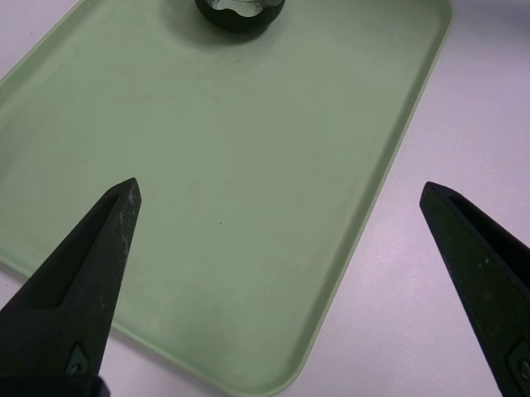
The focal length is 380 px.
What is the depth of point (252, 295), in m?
0.242
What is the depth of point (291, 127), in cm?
28.7
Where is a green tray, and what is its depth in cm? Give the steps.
Location: (252, 127)
Edges: (24, 57), (370, 208)
Size in the image = sqrt((370 - 24)^2 + (208 - 57)^2) = 378 px
True size: about 27.2 cm
Depth = focal length * true size / size in the image = 380 * 27.2 / 378 = 27.3 cm
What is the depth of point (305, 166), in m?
0.277
